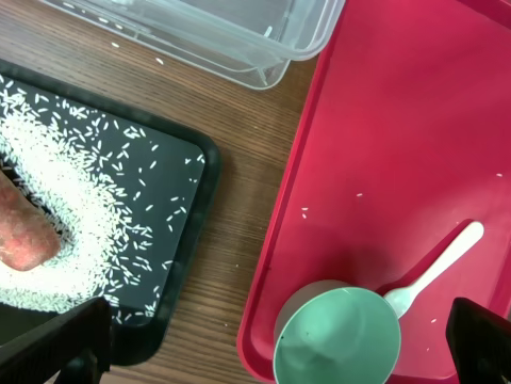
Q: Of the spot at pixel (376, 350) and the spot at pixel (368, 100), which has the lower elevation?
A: The spot at pixel (368, 100).
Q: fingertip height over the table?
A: Approximately 21.4 centimetres.
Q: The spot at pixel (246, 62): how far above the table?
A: Approximately 1.5 centimetres.
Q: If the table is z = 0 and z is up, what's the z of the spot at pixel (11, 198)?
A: Approximately 2.6 centimetres.
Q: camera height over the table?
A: Approximately 30.0 centimetres.
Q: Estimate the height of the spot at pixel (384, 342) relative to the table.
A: Approximately 3.3 centimetres.
